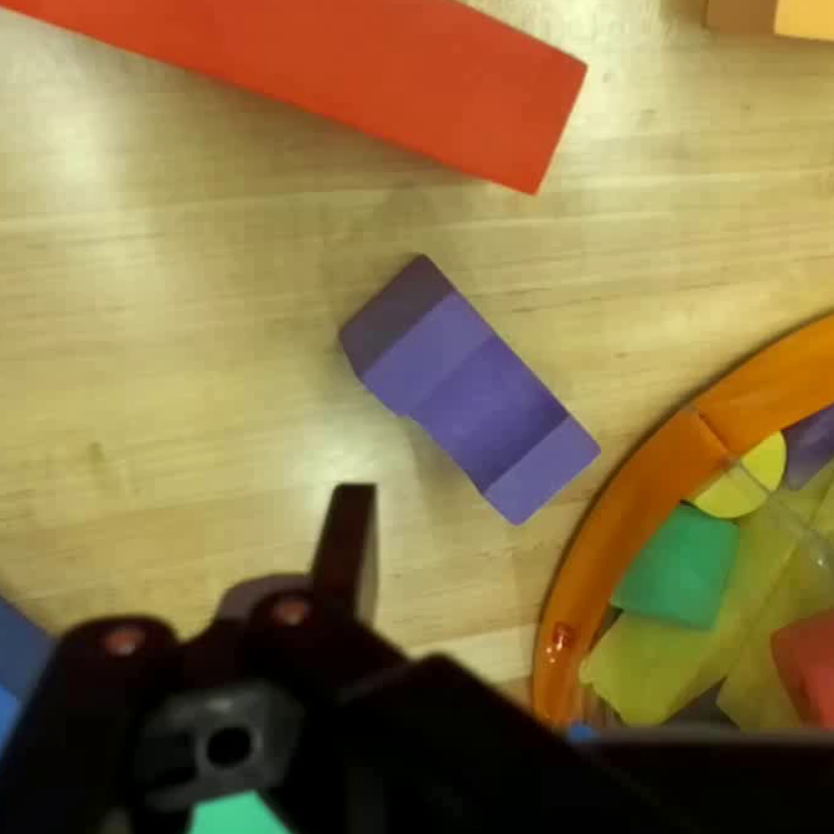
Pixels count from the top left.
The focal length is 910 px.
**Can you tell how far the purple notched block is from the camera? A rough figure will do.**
28 centimetres

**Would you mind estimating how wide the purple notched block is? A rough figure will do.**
4 centimetres

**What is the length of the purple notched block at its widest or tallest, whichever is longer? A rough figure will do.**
9 centimetres

